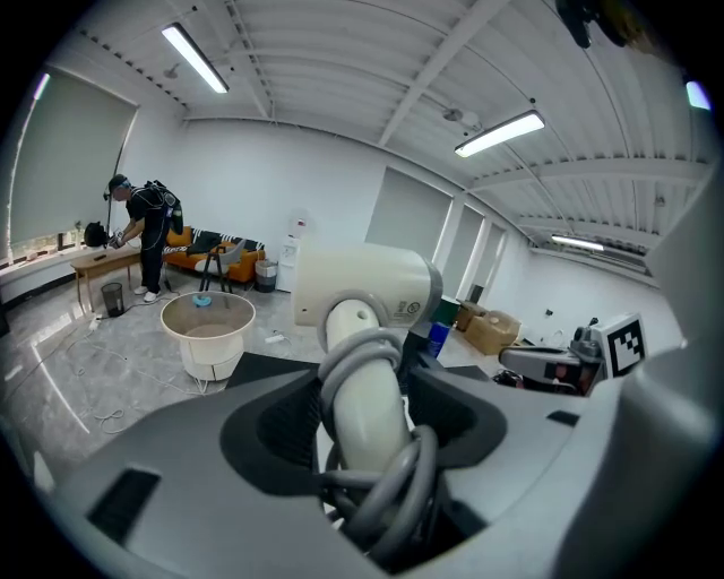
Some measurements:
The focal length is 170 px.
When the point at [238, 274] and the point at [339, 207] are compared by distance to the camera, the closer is the point at [238, 274].
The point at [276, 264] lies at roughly 2.28 m from the camera.
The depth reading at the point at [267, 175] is 2.06 m.
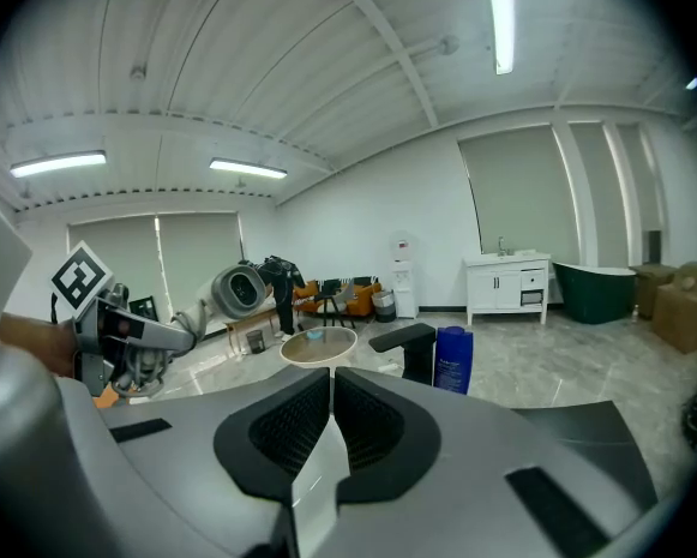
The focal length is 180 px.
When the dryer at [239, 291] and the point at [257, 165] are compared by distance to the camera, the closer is the dryer at [239, 291].
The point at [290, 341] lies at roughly 1.35 m from the camera.
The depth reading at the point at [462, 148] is 1.95 m.
